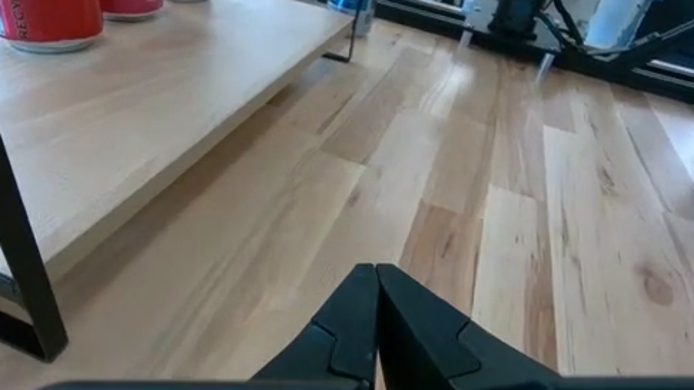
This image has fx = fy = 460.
The z-distance from the camera to point (15, 287) is fifteen centimetres.
The distance from the camera to point (603, 176) exceeds that to point (272, 85) by eight centimetres.
The distance from the camera to point (233, 60) comes out to thirty-three centimetres.
Point (77, 219) sits eighteen centimetres from the camera.
In camera coordinates, point (355, 56) has a depth of fifty-two centimetres.
